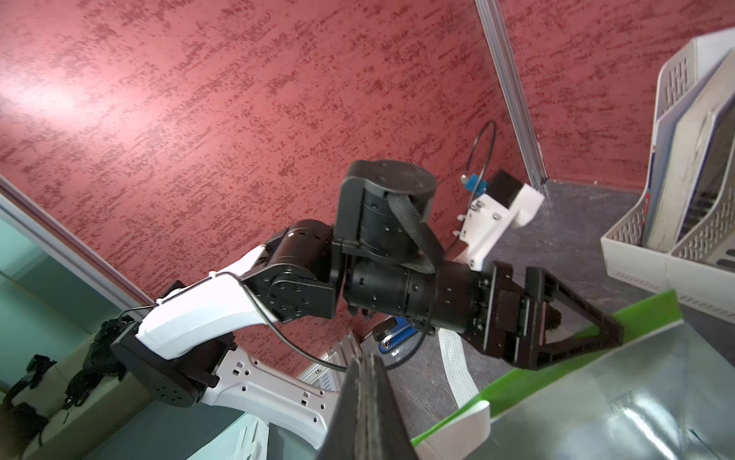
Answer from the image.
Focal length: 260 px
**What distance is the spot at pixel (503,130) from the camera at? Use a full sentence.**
The spot at pixel (503,130) is at a depth of 74.1 cm.

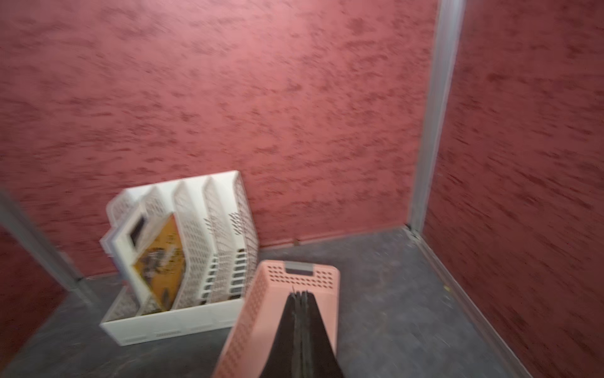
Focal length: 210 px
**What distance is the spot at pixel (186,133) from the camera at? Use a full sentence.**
The spot at pixel (186,133) is at a depth of 55.6 cm.

